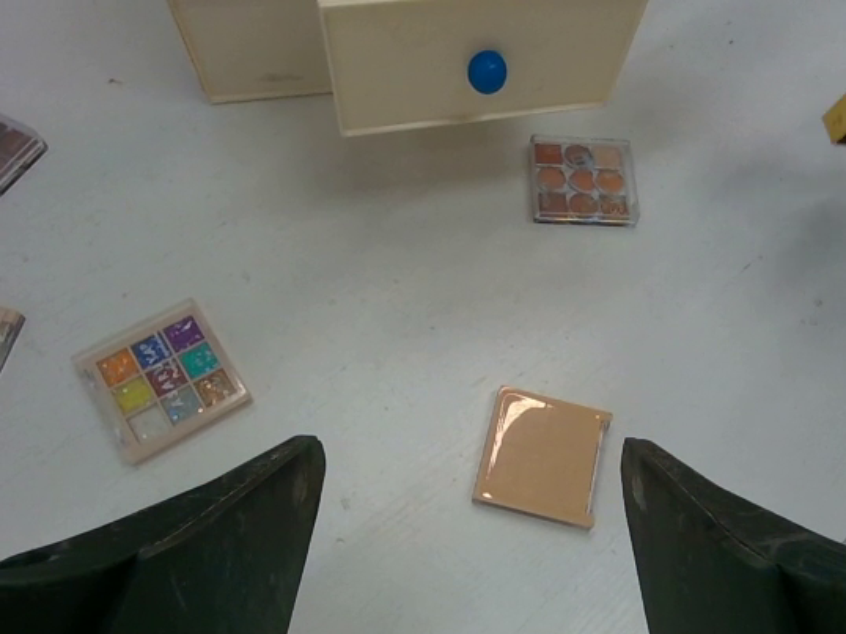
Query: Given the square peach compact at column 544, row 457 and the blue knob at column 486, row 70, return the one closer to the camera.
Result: the blue knob
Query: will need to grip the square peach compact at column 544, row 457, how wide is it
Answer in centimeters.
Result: around 6.4 centimeters
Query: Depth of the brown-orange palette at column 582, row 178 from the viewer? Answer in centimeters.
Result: around 41.9 centimeters
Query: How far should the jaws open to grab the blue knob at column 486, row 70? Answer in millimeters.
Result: around 19 millimeters
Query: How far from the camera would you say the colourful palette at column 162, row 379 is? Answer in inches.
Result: around 13.4 inches
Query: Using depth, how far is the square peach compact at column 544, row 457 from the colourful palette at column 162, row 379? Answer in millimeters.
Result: around 216 millimeters
